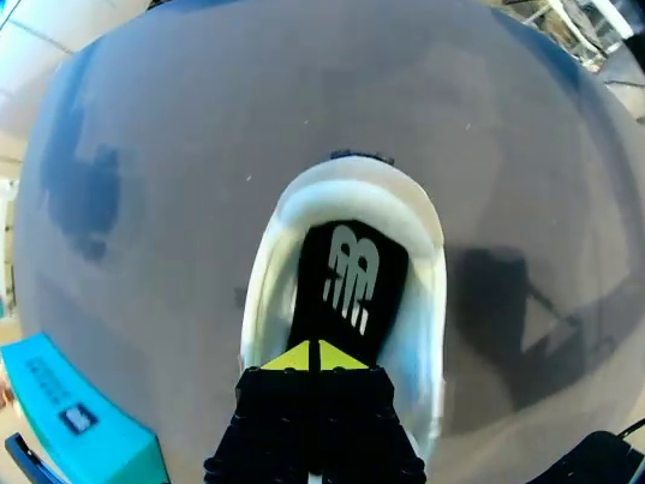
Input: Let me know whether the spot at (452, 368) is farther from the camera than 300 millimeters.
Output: no
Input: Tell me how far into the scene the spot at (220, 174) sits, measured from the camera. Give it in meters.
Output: It's about 0.19 meters away.
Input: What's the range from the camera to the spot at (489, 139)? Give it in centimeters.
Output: Roughly 17 centimeters.
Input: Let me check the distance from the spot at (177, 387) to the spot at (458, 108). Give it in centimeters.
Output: Close to 38 centimeters.
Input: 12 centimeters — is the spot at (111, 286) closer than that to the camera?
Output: no
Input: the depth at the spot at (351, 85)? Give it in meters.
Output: It's about 0.18 meters away.
